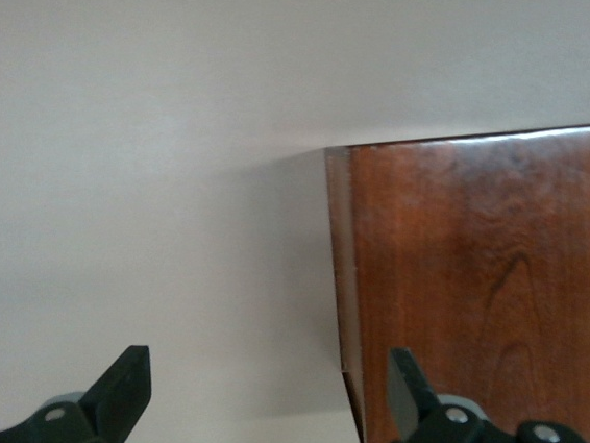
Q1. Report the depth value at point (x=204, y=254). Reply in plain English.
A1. Along the camera's viewing axis, point (x=204, y=254) is 23.4 inches out.

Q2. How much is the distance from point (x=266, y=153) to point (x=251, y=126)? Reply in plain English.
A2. The distance from point (x=266, y=153) to point (x=251, y=126) is 1.7 inches.

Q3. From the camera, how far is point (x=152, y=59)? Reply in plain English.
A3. The camera's distance to point (x=152, y=59) comes out to 21.6 inches.

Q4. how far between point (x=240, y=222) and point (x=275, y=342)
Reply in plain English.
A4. distance from point (x=240, y=222) to point (x=275, y=342) is roughly 7.6 inches

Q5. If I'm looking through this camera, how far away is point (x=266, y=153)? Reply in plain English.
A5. The camera sees point (x=266, y=153) at a depth of 22.5 inches.

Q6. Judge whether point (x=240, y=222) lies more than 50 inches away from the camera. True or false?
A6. false

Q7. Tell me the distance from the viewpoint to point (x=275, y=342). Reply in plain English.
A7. The estimated depth of point (x=275, y=342) from the camera is 24.4 inches.

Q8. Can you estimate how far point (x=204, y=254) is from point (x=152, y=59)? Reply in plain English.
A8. The direct distance between point (x=152, y=59) and point (x=204, y=254) works out to 11.1 inches.

